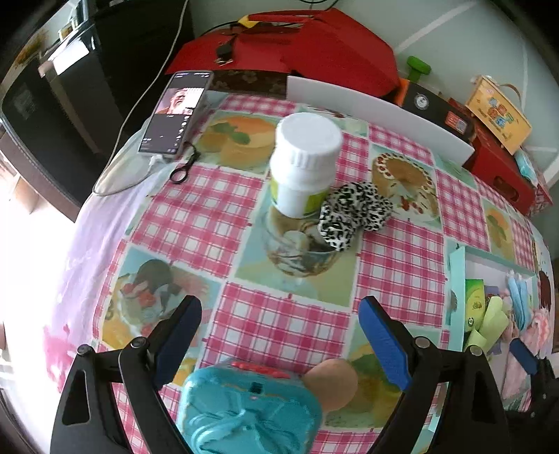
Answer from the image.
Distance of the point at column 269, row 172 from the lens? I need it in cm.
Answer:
~24.7 centimetres
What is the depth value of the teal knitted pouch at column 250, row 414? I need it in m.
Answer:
~0.083 metres
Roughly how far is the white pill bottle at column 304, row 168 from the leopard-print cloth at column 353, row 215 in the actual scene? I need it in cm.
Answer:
~8.7 centimetres
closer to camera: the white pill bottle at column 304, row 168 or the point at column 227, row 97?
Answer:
the white pill bottle at column 304, row 168
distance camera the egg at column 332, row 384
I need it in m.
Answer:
~0.148 metres
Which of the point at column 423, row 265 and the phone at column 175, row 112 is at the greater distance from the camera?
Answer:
the phone at column 175, row 112
